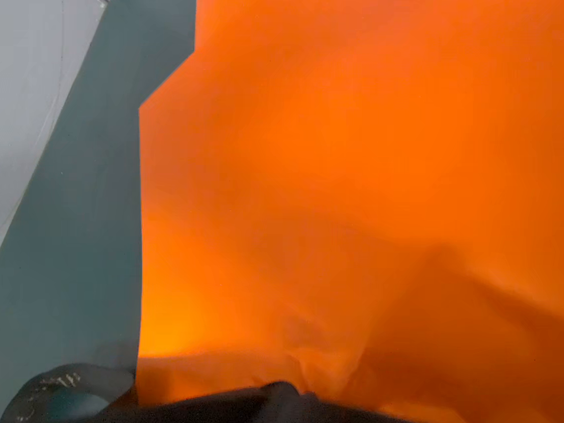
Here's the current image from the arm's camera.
[request] I want the one farther from the camera, pixel 54,69 or pixel 329,414.
(1) pixel 329,414
(2) pixel 54,69
[reply] (2) pixel 54,69
[request] Is pixel 63,223 nearer than 30 inches to the camera or not?
(1) Yes
(2) No
[reply] (1) Yes
[request] Say whether pixel 91,259 is located less than 5.9 inches from the camera that shot this.
(1) Yes
(2) No
[reply] (2) No
[request] Check if pixel 40,128 is closer to camera than pixel 53,333.
(1) No
(2) Yes
[reply] (1) No
